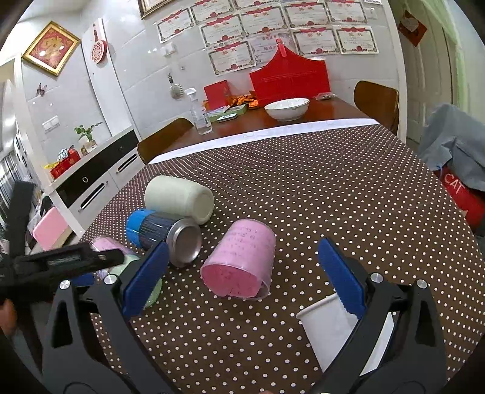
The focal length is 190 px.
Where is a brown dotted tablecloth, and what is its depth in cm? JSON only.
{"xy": [333, 188], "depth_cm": 27.0}
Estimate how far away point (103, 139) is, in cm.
135.7
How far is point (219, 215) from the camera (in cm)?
29.9
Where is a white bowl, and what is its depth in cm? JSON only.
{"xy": [286, 109], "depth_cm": 56.6}
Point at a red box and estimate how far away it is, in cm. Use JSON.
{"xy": [288, 76], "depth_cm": 81.5}
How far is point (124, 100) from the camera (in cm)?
123.9
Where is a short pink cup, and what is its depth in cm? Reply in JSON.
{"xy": [239, 261], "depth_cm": 14.8}
